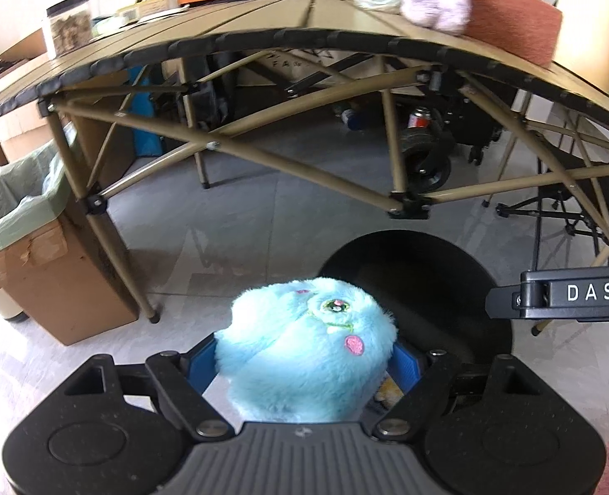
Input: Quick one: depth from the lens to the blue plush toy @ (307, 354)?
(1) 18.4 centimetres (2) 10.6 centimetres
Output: (2) 10.6 centimetres
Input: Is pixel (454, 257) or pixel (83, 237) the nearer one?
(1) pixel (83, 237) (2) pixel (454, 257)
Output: (2) pixel (454, 257)
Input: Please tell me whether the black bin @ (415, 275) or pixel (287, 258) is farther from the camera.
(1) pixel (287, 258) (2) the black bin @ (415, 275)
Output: (1) pixel (287, 258)
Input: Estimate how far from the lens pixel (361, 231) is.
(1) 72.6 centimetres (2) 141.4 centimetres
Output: (1) 72.6 centimetres
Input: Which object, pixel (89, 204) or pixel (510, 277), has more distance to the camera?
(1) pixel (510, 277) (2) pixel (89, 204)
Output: (1) pixel (510, 277)
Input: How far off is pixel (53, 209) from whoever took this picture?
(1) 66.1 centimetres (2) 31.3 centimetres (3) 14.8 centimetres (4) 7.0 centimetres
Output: (2) 31.3 centimetres
